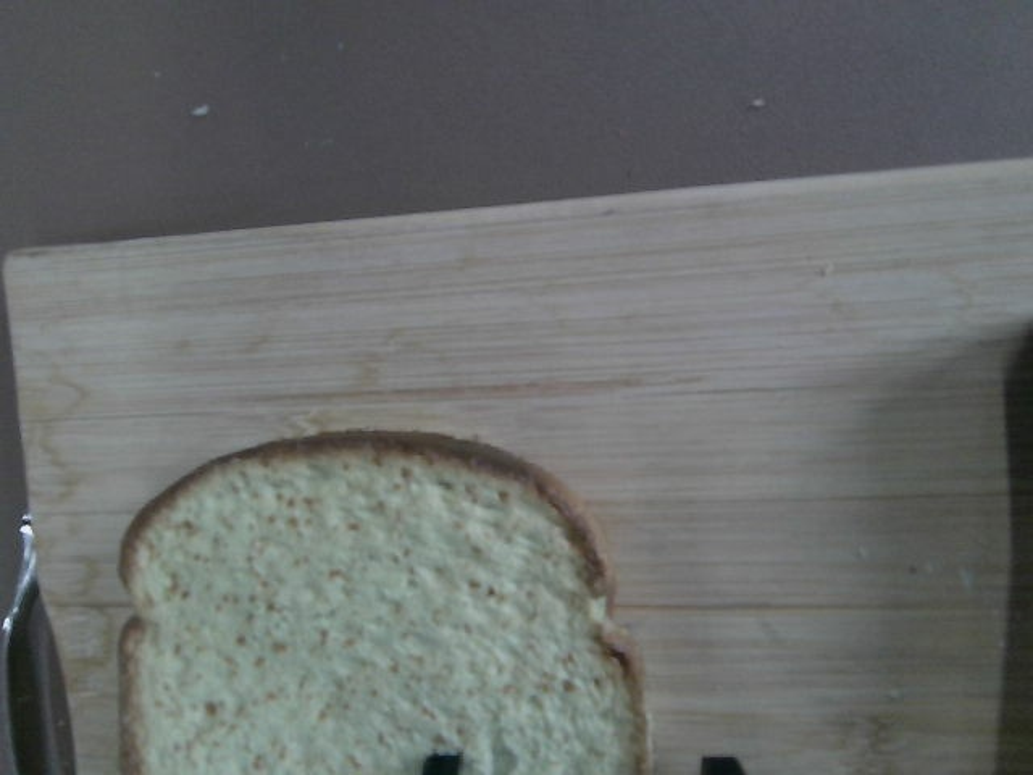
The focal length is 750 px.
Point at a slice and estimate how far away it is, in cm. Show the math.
Location: (373, 614)
Edges: (131, 602), (609, 602)
Span in pixels = 609 − 131 = 478 px
True span ≈ 10.1 cm
Depth = focal length × true span ÷ span in pixels = 750 × 10.1 ÷ 478 = 15.8 cm
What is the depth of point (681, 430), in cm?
16.0
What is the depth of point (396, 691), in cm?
15.3
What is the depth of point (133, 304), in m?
0.176
